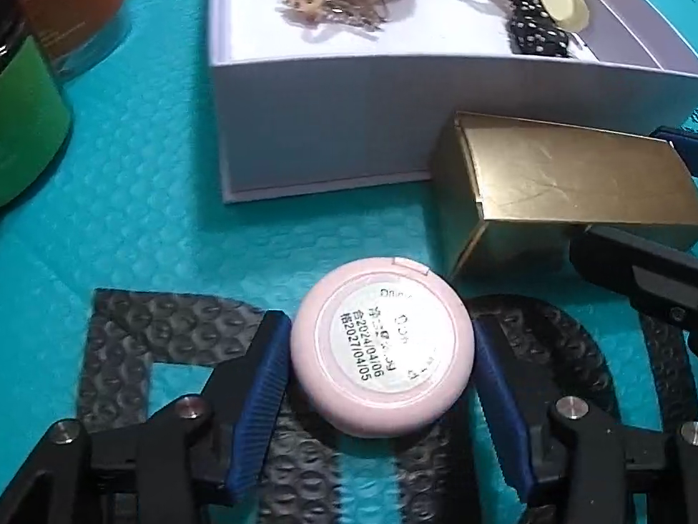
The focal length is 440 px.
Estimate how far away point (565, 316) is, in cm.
14.4
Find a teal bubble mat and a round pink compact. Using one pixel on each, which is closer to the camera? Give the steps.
Teal bubble mat: at (149, 183), depth ≈ 14.7 cm
Round pink compact: at (383, 353), depth ≈ 10.2 cm
Depths: 10.2 < 14.7
Answer: round pink compact
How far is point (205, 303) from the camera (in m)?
0.127
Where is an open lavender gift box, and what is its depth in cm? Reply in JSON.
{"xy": [450, 97], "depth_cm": 13.2}
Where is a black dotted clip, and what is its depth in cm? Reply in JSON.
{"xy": [539, 33], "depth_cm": 20.2}
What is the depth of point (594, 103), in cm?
15.1
